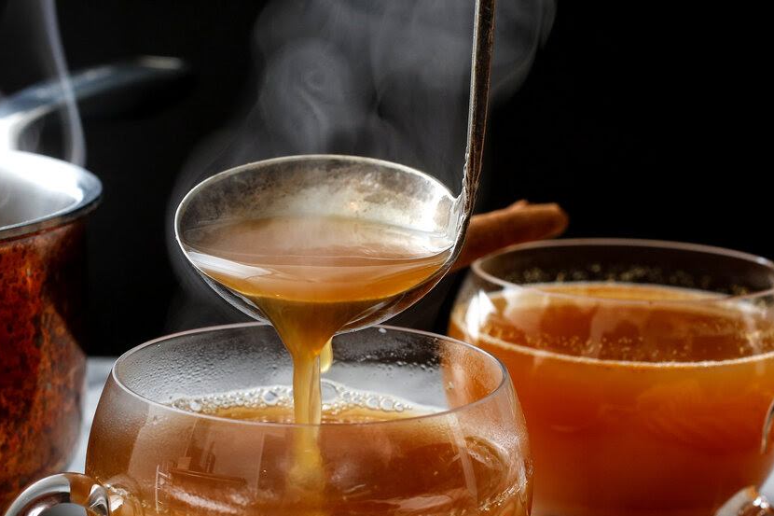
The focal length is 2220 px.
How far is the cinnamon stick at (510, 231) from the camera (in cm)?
64.2
